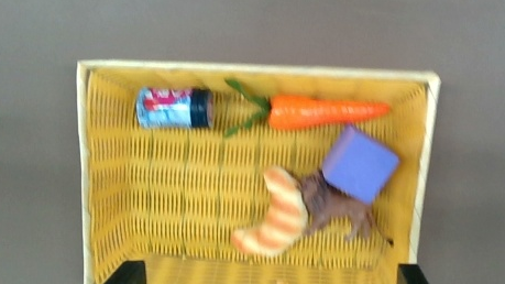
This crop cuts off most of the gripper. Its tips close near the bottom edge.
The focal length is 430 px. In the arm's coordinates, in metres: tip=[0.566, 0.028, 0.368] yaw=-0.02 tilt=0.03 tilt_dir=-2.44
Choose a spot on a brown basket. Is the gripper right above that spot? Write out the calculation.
Brown basket: pixel (167, 193)
Spot straight below the gripper: (299, 130)
Error right in the picture ≈ -0.167 m
Error up in the picture ≈ -0.084 m
Picture right, in the arm's axes = (cos(yaw), sin(yaw)) = (cos(-0.02), sin(-0.02)) = (1.000, -0.020)
Picture up, in the arm's axes = (-sin(yaw), cos(yaw)) = (0.020, 1.000)
Move = error right × picture right + error up × picture up = -0.167 × (1.000, -0.020) + (-0.084) × (0.020, 1.000) = (-0.169, -0.081) m
New position = tip + move = (0.566, 0.028) + (-0.169, -0.081) = (0.397, -0.053) m
Distance to move = √((-0.169)² + (-0.081)²) = 0.187 m
Lined up (within 0.02 m)? 0.187 ≥ 0.02, so no
